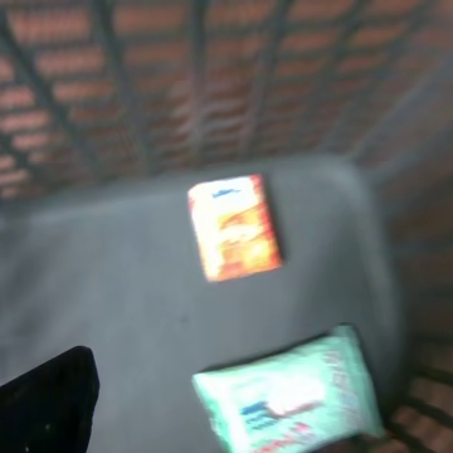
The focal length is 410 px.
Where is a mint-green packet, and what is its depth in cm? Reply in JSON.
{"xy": [291, 402], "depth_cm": 30.3}
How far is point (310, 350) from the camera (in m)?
0.324
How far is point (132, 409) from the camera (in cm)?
30.6
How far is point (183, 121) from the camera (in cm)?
25.2
